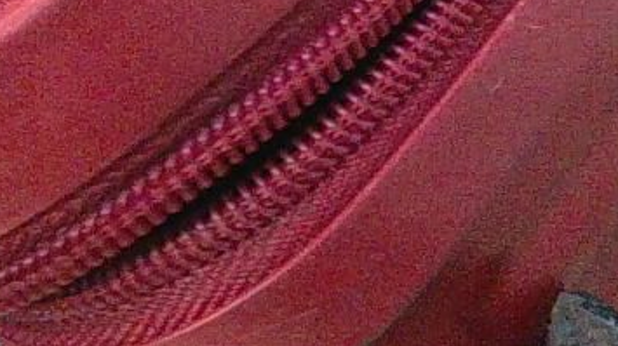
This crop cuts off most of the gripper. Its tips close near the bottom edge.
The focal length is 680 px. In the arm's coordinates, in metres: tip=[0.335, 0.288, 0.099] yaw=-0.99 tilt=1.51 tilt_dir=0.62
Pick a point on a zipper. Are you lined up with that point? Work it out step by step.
Zipper: at (366, 53)
Spot straight below the gripper: (270, 330)
Gap right in the picture ~ 0.031 m
Gap up in the picture ~ 0.005 m
Picture right, in the arm's axes = (cos(yaw), sin(yaw)) = (cos(-0.99), sin(-0.99)) = (0.549, -0.836)
Picture up, in the arm's axes = (-sin(yaw), cos(yaw)) = (0.836, 0.549)
Move = gap right * picture right + gap up * picture up = 0.031 * (0.549, -0.836) + 0.005 * (0.836, 0.549) = (0.021, -0.023) m
Goal = tip + move = (0.335, 0.288) + (0.021, -0.023) = (0.356, 0.265) m
Distance to move = sqrt(0.021**2 + (-0.023)**2) = 0.031 m
Lined up (within 0.02 m)? 0.031 >= 0.02, so no
